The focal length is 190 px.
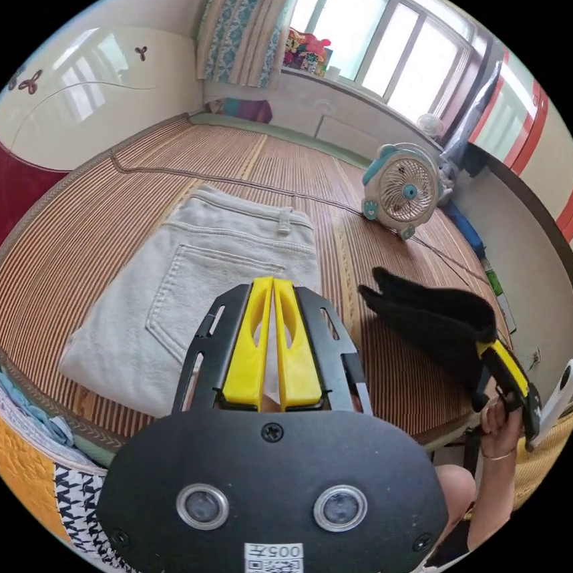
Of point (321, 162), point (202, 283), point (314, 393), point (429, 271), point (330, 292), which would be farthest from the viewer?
point (321, 162)

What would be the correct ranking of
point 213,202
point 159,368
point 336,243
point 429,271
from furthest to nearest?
point 429,271
point 336,243
point 213,202
point 159,368

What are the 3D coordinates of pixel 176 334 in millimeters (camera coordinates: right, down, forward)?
(-126, 54, 190)

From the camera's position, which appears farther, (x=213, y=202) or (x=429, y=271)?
(x=429, y=271)

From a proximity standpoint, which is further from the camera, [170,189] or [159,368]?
[170,189]

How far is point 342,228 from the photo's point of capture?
0.56m

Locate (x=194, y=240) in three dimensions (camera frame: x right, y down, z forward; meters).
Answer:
(-0.141, -0.072, 0.266)

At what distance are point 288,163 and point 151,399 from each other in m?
0.94

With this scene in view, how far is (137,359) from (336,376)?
213mm

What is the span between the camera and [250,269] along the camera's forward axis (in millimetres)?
256

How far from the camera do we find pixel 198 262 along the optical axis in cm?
25.0

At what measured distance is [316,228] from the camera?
0.52m

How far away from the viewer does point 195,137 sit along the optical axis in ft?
2.45

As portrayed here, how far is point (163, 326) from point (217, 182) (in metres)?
0.54

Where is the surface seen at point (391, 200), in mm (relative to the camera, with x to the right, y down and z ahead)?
(383, -310, 588)

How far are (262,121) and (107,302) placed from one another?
5.254ft

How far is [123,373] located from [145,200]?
51.0 centimetres

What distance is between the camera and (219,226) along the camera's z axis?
28.5 centimetres

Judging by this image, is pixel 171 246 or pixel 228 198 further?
pixel 228 198

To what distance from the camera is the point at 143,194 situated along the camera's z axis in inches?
17.22

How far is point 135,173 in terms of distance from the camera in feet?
1.60

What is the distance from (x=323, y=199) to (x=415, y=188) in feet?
1.14

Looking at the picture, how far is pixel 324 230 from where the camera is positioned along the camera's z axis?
532 millimetres
